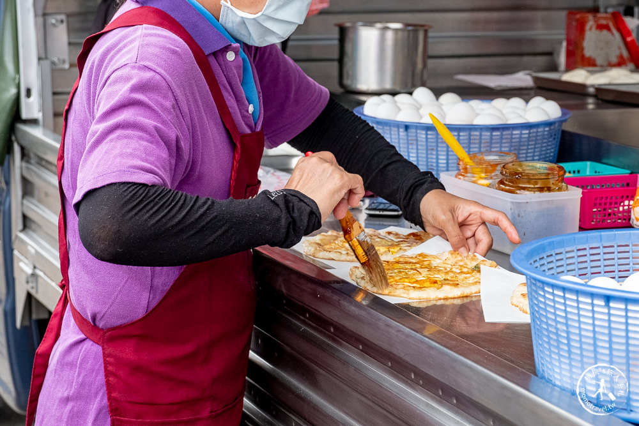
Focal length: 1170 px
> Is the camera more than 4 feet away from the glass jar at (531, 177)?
yes
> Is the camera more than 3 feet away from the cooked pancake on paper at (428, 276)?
yes
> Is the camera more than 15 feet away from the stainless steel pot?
no
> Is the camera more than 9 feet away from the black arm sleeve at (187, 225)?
no
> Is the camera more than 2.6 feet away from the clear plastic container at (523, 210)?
yes
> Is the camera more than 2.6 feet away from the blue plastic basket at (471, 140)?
yes
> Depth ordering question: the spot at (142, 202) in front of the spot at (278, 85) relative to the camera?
yes
